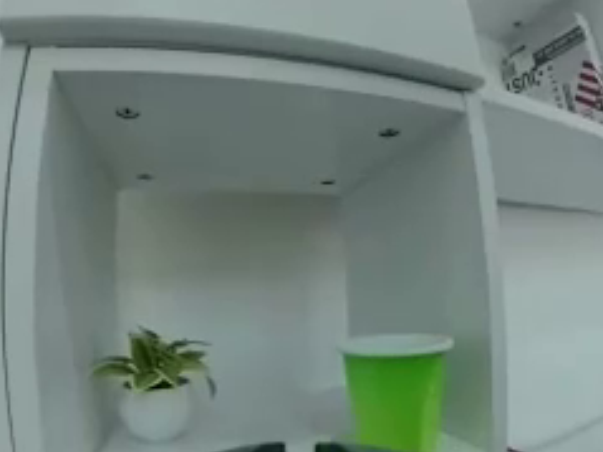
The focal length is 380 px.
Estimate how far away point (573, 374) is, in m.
0.602
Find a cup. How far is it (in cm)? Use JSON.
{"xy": [394, 395], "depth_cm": 20.1}
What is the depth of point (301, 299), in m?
0.475
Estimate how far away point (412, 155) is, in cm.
29.9
